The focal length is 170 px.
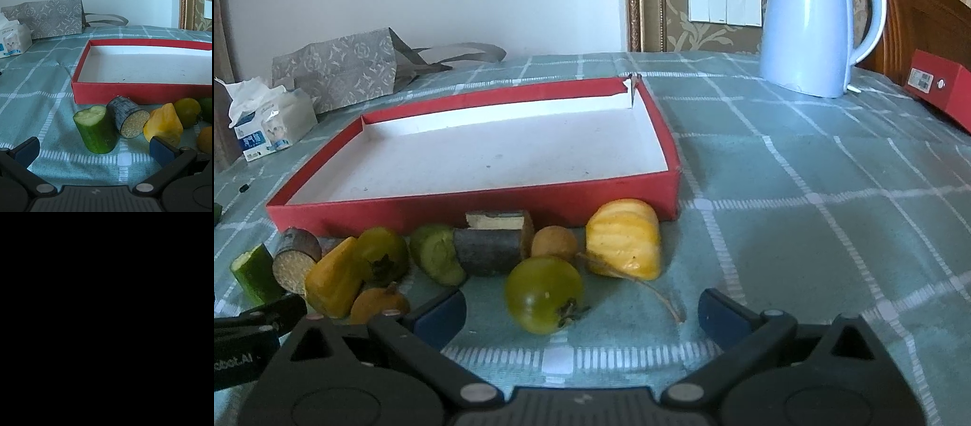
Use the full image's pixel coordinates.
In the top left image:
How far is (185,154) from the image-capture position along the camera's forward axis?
0.089 meters

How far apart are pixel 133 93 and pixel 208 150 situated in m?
0.112

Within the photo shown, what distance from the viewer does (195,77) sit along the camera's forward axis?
0.907 ft

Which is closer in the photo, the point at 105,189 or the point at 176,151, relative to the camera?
the point at 105,189

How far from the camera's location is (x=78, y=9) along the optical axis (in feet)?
1.538

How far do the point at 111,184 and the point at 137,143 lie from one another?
5.1 centimetres

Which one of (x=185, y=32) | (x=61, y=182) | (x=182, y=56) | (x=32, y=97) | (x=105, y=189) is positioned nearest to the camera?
(x=105, y=189)

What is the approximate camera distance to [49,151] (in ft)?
0.535

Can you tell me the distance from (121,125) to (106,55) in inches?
9.08

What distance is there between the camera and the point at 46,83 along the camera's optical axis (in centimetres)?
27.4

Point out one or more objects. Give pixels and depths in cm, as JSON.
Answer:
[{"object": "small brown fruit", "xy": [209, 139], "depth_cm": 14.3}, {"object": "tissue box", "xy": [5, 44], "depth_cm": 38.1}, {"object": "empty red tray", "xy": [165, 92], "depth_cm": 20.3}, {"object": "cucumber chunk", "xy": [97, 130], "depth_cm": 14.8}, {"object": "grey paper bag", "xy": [45, 18], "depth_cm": 47.2}, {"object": "yellow wedge", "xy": [164, 126], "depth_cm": 15.6}]

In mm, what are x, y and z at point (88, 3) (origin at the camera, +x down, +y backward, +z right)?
(-487, -697, -76)

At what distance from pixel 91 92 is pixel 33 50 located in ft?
1.038

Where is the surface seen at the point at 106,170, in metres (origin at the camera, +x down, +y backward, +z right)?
(0.059, -0.147, 0.001)

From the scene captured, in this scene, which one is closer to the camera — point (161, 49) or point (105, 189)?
point (105, 189)

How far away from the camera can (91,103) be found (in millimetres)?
222

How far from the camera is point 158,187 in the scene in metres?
0.063

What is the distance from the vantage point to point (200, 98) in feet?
0.635
